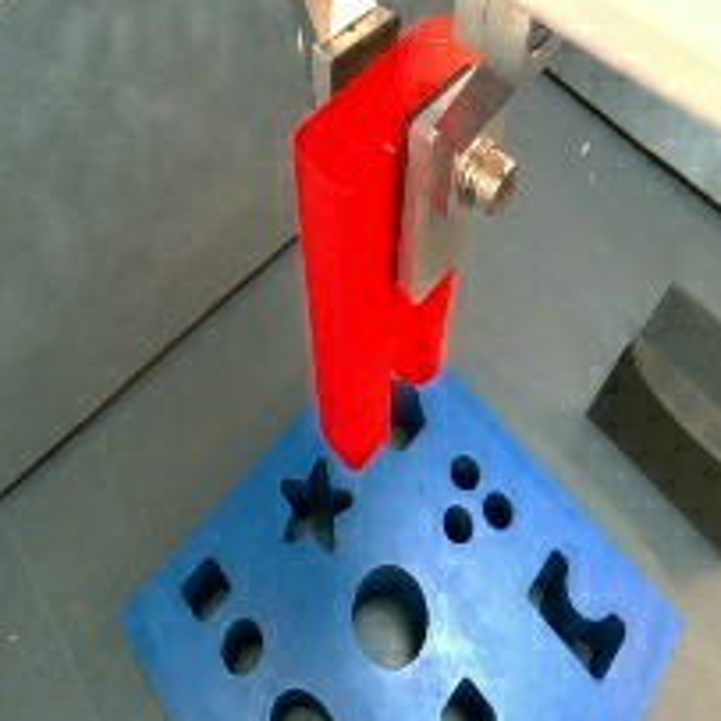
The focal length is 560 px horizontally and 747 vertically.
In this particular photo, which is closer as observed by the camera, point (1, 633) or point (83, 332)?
point (1, 633)

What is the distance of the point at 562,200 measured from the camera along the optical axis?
0.52 metres

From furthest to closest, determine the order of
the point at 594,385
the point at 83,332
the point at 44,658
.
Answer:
the point at 594,385
the point at 83,332
the point at 44,658

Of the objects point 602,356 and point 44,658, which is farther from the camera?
point 602,356

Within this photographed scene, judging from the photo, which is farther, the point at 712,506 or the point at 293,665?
the point at 712,506

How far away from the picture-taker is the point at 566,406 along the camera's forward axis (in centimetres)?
43.2

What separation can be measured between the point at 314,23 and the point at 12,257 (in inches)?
12.58

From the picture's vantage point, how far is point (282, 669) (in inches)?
11.90

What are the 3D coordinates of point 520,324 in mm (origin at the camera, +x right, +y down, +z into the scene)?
(132, -22, 462)

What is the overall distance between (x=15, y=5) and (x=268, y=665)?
0.34 meters

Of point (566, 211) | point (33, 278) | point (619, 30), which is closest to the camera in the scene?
point (619, 30)

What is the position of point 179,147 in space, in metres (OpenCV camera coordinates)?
(-0.138, -0.122, 0.418)

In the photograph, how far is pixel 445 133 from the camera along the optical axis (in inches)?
4.53

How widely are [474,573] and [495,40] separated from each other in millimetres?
266

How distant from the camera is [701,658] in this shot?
0.36 meters

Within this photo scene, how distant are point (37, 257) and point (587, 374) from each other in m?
0.41

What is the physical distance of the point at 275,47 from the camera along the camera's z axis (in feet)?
1.48

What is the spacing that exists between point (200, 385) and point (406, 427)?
0.16m

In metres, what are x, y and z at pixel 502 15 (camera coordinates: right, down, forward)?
(0.026, -0.048, 0.101)

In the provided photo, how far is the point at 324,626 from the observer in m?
0.31

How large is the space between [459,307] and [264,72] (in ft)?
0.71

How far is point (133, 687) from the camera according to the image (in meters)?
0.34

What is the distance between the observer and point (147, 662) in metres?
0.30
